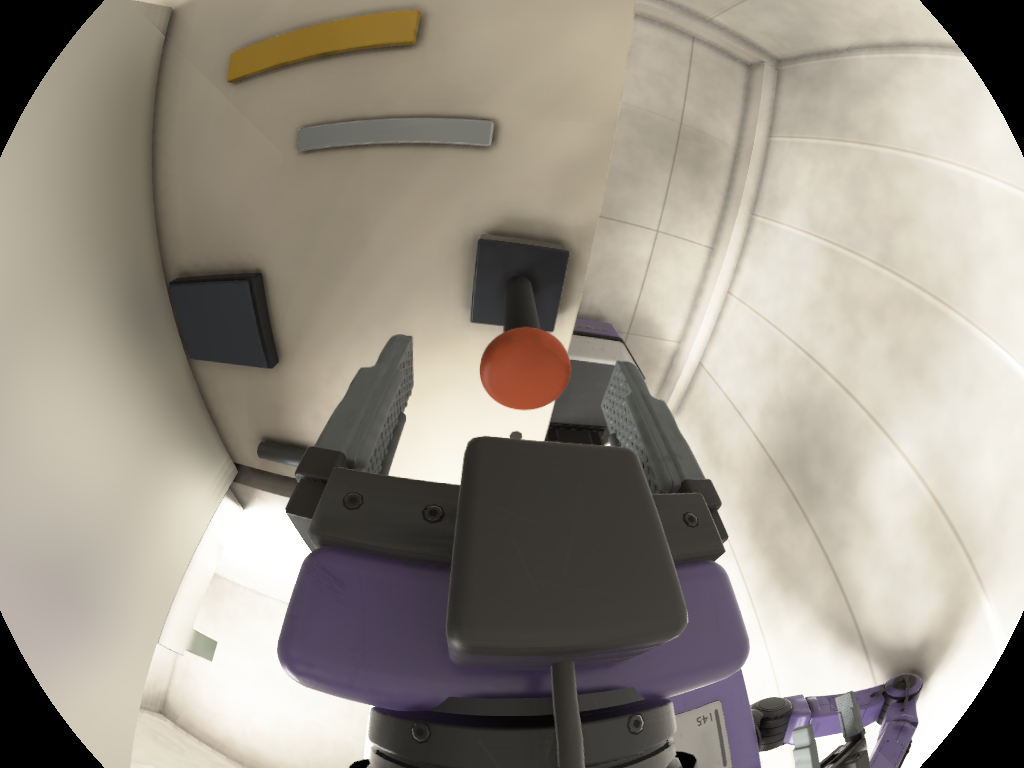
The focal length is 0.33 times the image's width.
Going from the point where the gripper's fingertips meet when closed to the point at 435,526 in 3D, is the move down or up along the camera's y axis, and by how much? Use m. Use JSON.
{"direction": "down", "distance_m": 0.034}

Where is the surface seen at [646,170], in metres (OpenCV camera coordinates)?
(0.429, -0.681, 0.868)

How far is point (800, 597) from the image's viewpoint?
1.643 ft

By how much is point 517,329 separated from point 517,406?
0.03 meters

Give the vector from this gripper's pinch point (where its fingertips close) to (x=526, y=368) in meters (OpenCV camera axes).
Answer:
(0.005, 0.000, -0.031)

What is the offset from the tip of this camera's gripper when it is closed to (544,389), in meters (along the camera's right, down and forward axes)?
(0.012, 0.008, -0.026)

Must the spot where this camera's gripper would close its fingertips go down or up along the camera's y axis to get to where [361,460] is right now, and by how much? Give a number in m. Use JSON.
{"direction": "down", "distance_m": 0.027}

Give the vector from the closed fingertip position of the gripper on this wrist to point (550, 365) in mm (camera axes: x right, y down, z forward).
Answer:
(14, -2, -32)

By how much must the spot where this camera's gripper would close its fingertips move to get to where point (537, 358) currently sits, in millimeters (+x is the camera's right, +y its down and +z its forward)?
(9, -4, -34)

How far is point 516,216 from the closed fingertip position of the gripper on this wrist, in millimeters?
119

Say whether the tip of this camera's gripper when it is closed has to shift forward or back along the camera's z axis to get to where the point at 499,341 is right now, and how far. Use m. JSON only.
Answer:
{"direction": "back", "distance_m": 0.035}

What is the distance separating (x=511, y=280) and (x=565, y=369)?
0.334 ft

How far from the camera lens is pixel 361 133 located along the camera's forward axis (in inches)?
6.46

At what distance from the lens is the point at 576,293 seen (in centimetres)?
24.2

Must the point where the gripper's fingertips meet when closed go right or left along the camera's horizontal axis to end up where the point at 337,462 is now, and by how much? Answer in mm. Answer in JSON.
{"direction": "left", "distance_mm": 48}

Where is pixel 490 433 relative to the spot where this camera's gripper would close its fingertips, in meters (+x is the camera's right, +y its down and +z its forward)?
(-0.021, 0.053, 0.162)

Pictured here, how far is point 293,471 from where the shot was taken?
36.2 centimetres

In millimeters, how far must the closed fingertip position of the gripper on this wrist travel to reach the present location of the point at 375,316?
150

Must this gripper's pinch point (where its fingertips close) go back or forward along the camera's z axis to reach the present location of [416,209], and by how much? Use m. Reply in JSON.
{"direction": "forward", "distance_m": 0.046}
